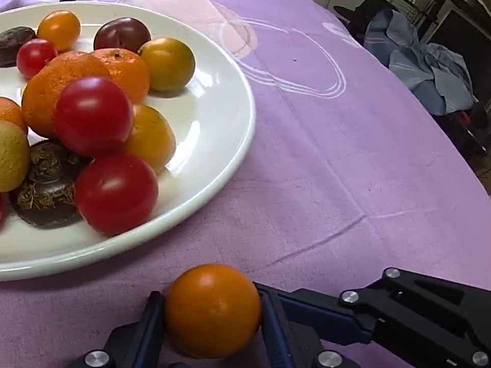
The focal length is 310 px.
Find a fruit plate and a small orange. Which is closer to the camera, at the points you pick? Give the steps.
Fruit plate: at (211, 120), depth ~ 18.1 cm
Small orange: at (211, 303), depth ~ 10.4 cm
Depths: 10.4 < 18.1
Closer: small orange
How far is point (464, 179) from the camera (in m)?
0.280
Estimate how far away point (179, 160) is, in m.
0.164
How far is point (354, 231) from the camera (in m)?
0.185
